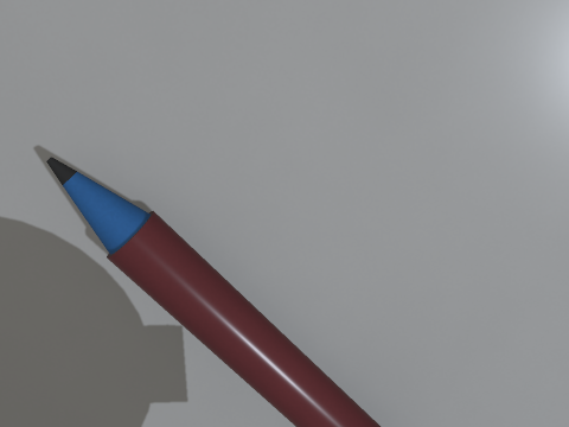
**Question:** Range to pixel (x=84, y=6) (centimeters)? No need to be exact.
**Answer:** 14 cm

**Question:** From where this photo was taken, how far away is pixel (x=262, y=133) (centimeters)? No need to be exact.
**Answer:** 15 cm

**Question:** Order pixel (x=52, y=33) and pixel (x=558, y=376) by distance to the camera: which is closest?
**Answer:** pixel (x=52, y=33)

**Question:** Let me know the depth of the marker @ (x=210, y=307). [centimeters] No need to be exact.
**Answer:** 15 cm

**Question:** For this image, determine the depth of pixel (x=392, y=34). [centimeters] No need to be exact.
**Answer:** 14 cm

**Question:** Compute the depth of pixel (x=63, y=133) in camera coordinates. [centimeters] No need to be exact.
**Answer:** 15 cm

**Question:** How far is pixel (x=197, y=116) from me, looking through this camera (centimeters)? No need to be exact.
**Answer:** 15 cm

